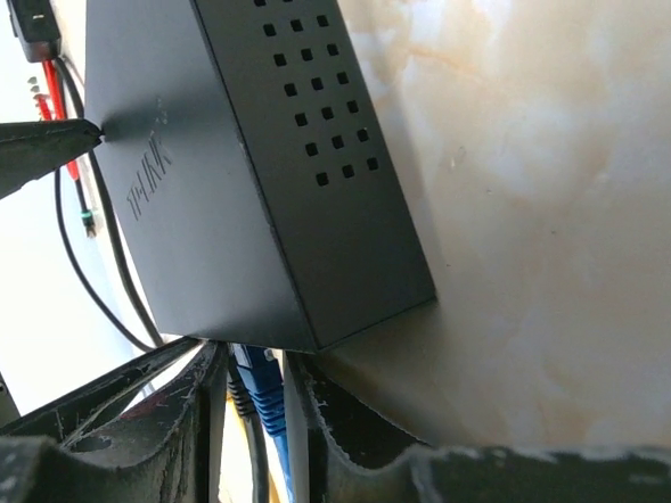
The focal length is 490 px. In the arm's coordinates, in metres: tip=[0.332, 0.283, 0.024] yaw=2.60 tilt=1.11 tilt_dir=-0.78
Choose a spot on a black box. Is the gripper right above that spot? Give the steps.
Black box: at (243, 156)
Where the gripper would land: (256, 344)
Error right in the picture ≈ 0.030 m (as if seen from straight overhead; perspective puts the point's pixel left of the landing spot)
Error up in the picture ≈ 0.075 m
Picture right, in the arm's axes = (cos(yaw), sin(yaw)) = (cos(2.60), sin(2.60)) = (-0.857, 0.516)
Picture up, in the arm's axes = (-sin(yaw), cos(yaw)) = (-0.516, -0.857)
Move = error right × picture right + error up × picture up = 0.030 × (-0.857, 0.516) + 0.075 × (-0.516, -0.857) = (-0.064, -0.049) m
New position = tip + move = (0.332, 0.283) + (-0.064, -0.049) = (0.268, 0.234) m
Distance to move = √((-0.064)² + (-0.049)²) = 0.081 m
Lined up (within 0.02 m)? 0.081 ≥ 0.02, so no
